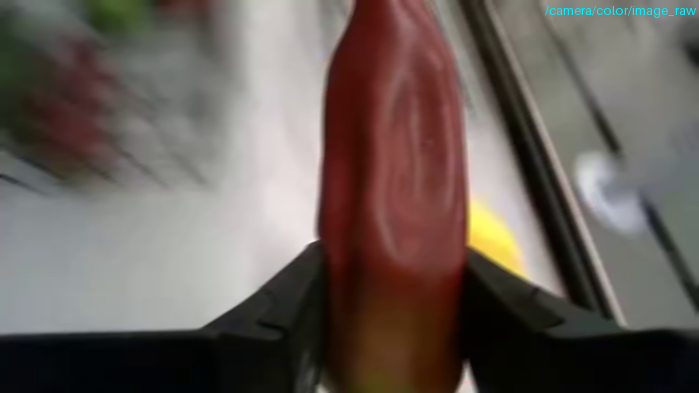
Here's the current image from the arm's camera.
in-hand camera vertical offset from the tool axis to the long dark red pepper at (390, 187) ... 3 centimetres up
